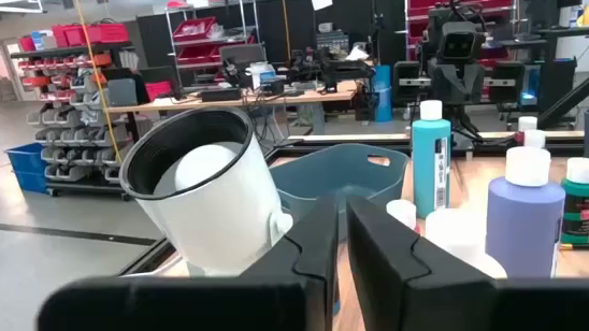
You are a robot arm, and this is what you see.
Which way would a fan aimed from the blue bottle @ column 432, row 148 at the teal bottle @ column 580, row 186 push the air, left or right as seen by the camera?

right

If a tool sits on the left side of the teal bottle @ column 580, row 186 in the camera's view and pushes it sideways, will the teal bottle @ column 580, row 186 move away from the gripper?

yes

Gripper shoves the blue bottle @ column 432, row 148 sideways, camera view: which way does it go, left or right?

right

